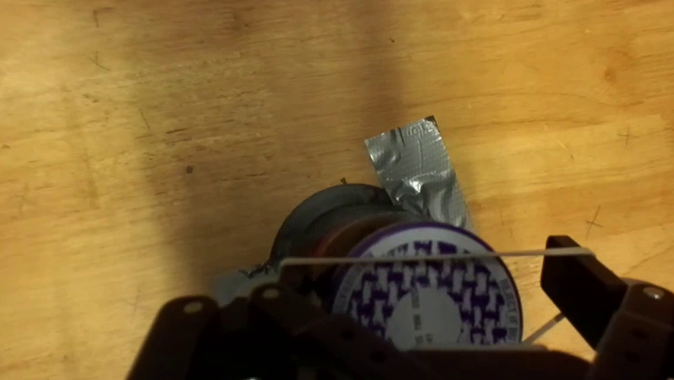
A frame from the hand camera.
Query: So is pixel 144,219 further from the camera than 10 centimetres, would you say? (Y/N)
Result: Y
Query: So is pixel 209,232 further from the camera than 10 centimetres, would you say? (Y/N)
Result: Y
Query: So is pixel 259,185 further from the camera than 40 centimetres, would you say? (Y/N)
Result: N
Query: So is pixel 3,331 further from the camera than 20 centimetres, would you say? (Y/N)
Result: Y
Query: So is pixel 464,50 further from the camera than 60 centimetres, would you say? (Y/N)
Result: N
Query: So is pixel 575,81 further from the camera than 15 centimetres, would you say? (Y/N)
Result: Y
